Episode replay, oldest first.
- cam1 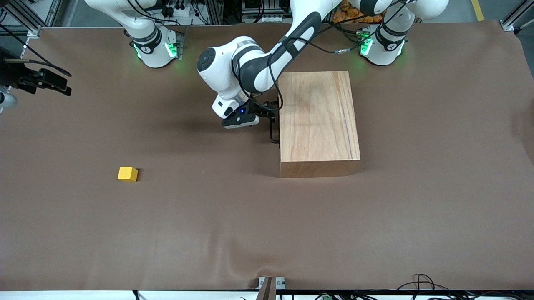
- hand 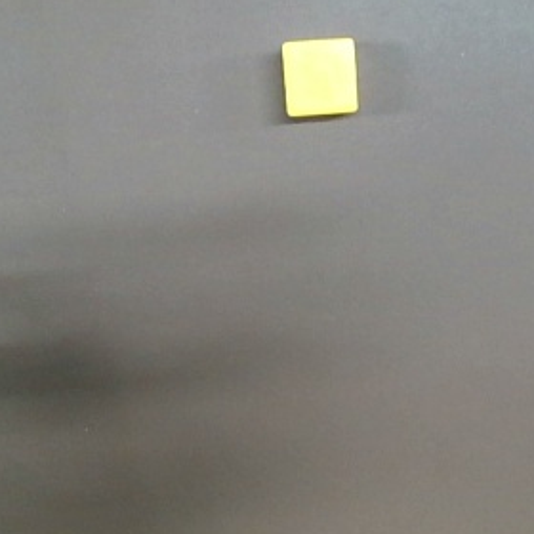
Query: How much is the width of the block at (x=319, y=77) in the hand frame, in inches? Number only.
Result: 2.1
